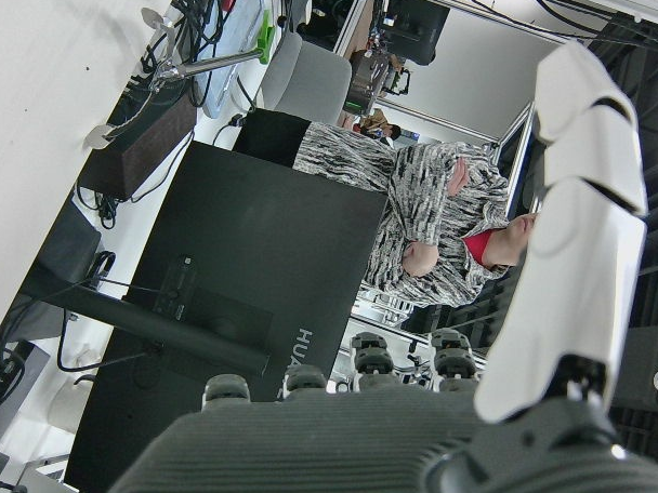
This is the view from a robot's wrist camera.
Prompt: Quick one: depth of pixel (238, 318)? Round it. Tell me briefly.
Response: The image puts pixel (238, 318) at a depth of 0.68 m.

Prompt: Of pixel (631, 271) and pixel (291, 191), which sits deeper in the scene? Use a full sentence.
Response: Of pixel (631, 271) and pixel (291, 191), the one sitting further away is pixel (291, 191).

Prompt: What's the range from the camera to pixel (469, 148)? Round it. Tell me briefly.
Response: The z-distance from the camera to pixel (469, 148) is 1.39 m.

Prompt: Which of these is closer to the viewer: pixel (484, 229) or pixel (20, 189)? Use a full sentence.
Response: Comparing how far pixel (484, 229) and pixel (20, 189) are from the camera, the nearer is pixel (20, 189).

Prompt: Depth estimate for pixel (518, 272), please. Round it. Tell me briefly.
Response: The camera sees pixel (518, 272) at a depth of 0.12 m.

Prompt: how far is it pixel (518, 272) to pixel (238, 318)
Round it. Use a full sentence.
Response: In the real scene, pixel (518, 272) and pixel (238, 318) are separated by 0.59 m, point to point.

